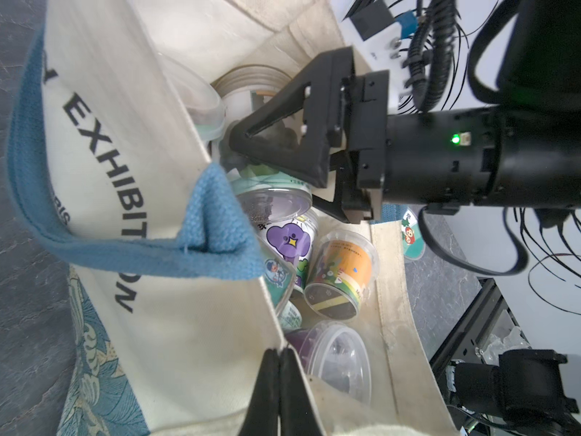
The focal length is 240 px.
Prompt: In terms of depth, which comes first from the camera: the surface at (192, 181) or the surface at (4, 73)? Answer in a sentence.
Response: Of the surface at (192, 181) and the surface at (4, 73), the shallower in depth is the surface at (192, 181).

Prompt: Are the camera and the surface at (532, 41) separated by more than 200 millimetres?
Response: Nope.

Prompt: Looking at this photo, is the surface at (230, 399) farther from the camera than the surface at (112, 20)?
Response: Yep.

